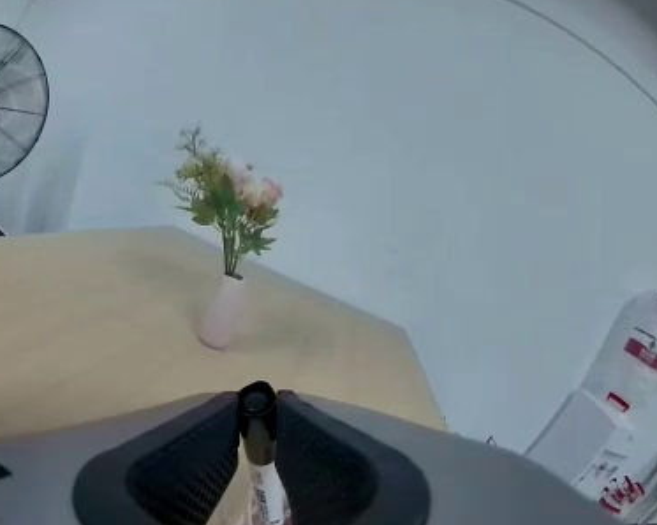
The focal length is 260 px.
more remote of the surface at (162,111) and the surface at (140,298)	surface at (162,111)
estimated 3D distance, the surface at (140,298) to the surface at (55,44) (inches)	87
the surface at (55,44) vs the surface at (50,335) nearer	surface at (50,335)
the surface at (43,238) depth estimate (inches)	15
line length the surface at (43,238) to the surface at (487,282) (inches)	52
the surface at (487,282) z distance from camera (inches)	36
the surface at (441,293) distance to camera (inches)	37
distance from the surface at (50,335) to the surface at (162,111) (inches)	43
